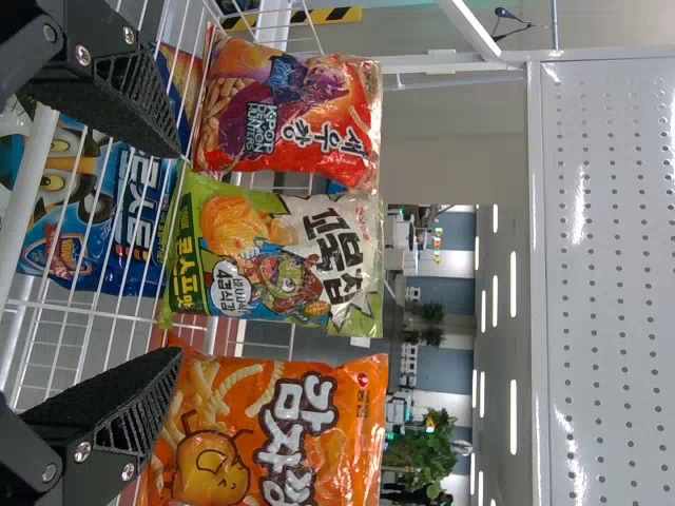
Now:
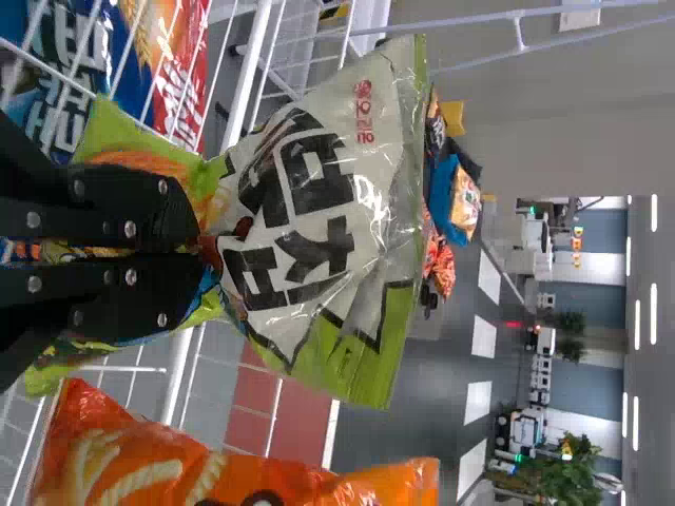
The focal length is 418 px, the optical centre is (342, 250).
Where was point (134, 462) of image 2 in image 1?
[233, 367]
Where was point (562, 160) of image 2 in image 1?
[428, 176]
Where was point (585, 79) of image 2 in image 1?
[445, 116]
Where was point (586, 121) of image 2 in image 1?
[446, 148]
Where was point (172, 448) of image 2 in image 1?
[250, 360]
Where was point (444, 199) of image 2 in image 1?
hidden
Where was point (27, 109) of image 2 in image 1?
[118, 157]
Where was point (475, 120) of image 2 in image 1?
hidden
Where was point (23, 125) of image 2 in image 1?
[117, 168]
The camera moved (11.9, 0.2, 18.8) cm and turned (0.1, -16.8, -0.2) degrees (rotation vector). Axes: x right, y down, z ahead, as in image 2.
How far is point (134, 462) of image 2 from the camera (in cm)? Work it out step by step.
In image 1: (233, 367)
Lens distortion: small
With the camera's turn undone = (233, 367) rotated by (-0.1, 16.8, 0.2) degrees = (358, 364)
Shift in x = 358 - 134 = 224 px
Pixels from centre = 358 - 342 = 16 px
Depth = (focal length * move right - pixels from centre * move ahead) / shift = (418 * 11.9 - 16 * 18.8) / 224 = (4974.2 - 300.8) / 224 = 4673.4 / 224 = 20.9 cm
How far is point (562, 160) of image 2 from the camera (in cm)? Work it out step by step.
In image 1: (428, 176)
Lens distortion: small
With the camera's turn undone = (428, 176) rotated by (-0.1, 16.8, 0.2) degrees = (569, 169)
Shift in y = 169 - 160 = 9 px, too small to triangulate
Depth by eye: about 164.2 cm
